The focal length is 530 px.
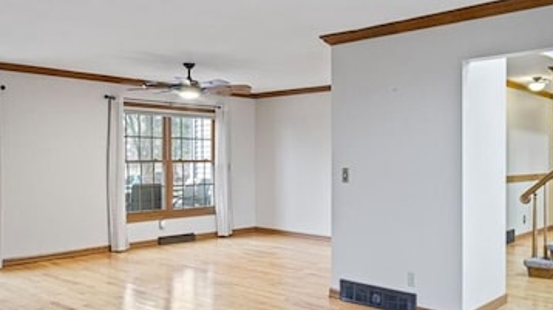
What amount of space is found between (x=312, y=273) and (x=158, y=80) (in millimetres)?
3818

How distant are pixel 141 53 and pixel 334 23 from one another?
8.15 ft

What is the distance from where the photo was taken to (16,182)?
7.01 meters

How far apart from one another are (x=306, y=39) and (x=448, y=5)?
5.36 ft

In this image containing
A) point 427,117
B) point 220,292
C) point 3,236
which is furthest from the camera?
point 3,236

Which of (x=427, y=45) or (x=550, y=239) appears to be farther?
(x=550, y=239)

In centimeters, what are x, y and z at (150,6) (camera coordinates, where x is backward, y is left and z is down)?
(-424, 93, -112)

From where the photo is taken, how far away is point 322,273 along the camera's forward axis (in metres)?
6.05

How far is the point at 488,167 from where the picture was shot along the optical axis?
436 cm

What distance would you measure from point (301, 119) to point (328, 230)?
1921 mm

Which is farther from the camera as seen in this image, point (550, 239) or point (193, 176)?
point (193, 176)

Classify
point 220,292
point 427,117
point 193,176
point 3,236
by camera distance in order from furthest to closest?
point 193,176 → point 3,236 → point 220,292 → point 427,117

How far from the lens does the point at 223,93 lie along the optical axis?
630 cm

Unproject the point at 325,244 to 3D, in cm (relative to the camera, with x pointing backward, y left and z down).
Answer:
(-813, -77, 139)

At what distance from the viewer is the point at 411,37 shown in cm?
436

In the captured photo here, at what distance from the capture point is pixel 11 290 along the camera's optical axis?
5.70 m

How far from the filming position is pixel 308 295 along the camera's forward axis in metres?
5.10

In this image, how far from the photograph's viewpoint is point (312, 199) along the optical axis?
880 centimetres

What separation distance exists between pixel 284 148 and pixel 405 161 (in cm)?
496

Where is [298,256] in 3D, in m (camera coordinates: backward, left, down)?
(-7.15, -0.32, 1.39)

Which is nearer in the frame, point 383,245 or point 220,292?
point 383,245

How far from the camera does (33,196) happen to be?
7147 millimetres

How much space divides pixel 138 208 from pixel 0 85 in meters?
2.52
